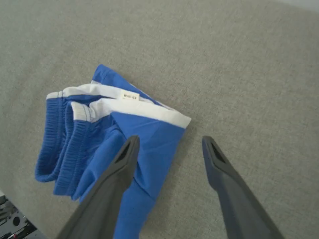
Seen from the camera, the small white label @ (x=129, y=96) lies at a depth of 189mm.
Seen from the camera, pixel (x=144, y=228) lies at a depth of 188mm.
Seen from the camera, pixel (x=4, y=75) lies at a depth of 308mm.
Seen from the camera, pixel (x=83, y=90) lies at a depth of 203mm.
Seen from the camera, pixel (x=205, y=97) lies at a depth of 211mm.
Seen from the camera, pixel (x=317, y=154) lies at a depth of 163mm.
